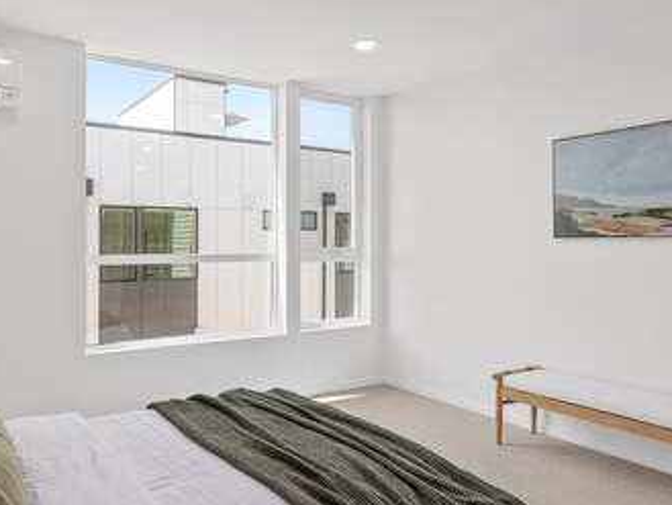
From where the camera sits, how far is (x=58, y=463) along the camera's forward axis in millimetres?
1786

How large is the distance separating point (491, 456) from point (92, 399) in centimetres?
249

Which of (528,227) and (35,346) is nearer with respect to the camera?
(35,346)

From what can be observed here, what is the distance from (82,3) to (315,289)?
9.29 ft

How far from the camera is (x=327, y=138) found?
5.13 metres

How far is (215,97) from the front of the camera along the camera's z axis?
448 cm

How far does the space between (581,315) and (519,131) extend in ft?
4.18

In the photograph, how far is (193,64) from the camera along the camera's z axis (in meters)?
4.15

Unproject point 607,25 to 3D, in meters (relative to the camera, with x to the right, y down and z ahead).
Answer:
(1.57, -1.32, 3.66)

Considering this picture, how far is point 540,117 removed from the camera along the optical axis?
4041 millimetres

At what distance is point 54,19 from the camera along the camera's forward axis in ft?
10.6

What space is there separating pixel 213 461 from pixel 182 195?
8.85 feet

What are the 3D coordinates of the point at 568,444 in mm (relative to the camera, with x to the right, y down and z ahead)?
(1422, 1189, 3842)

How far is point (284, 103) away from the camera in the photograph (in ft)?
15.4

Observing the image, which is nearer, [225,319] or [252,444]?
[252,444]

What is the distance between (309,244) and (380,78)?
1423 millimetres

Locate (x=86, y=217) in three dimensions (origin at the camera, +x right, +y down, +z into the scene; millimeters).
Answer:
(-1637, -226, 3792)

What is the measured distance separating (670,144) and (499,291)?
1.44 meters

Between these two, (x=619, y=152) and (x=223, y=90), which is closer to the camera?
(x=619, y=152)

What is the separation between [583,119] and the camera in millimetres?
3809

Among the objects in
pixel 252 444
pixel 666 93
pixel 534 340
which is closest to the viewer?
pixel 252 444

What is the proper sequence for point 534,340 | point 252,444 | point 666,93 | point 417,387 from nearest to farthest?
point 252,444 → point 666,93 → point 534,340 → point 417,387

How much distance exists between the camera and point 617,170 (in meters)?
3.62
